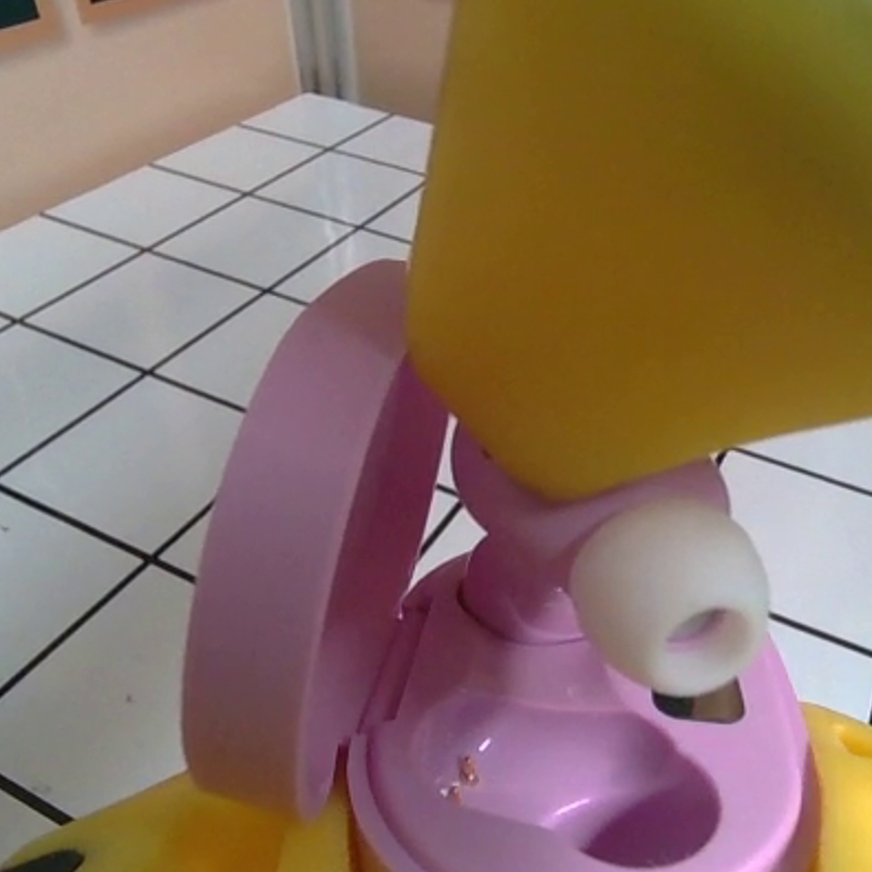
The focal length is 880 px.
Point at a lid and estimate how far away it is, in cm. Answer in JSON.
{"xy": [334, 458], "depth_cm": 5.4}
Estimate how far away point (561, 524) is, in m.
0.065
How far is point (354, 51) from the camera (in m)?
0.824
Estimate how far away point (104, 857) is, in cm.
6.1
